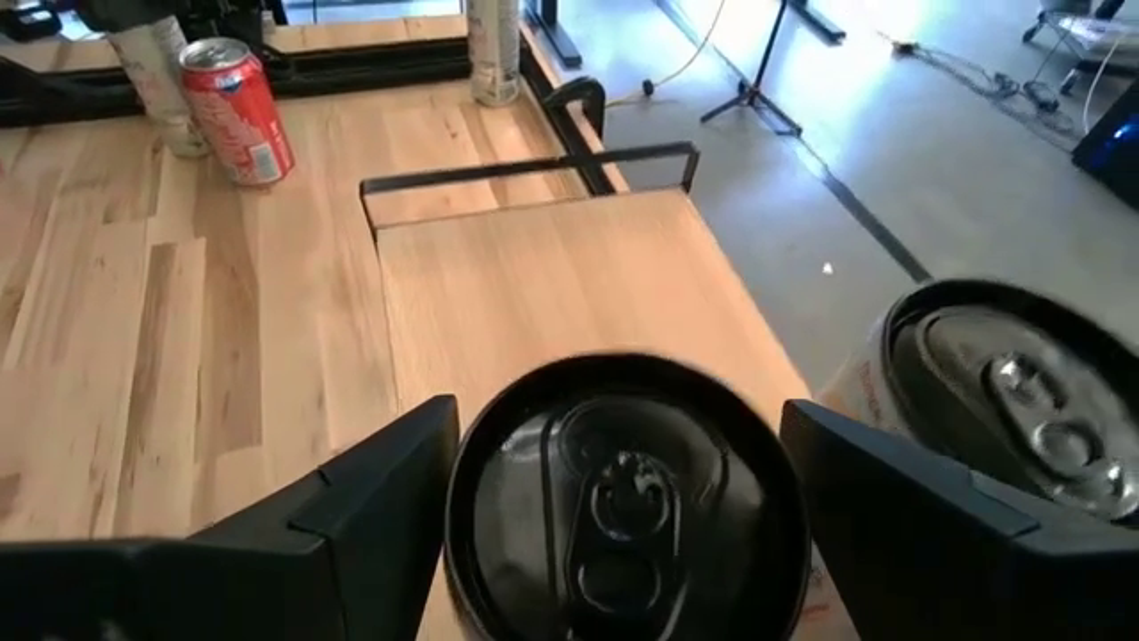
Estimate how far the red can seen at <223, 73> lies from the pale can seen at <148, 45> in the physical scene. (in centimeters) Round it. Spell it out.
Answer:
nine centimetres
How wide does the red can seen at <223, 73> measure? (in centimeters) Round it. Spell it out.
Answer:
seven centimetres
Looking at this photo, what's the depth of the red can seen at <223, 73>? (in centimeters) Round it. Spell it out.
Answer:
forty-eight centimetres
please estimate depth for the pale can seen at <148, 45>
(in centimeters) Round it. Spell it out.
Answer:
fifty centimetres
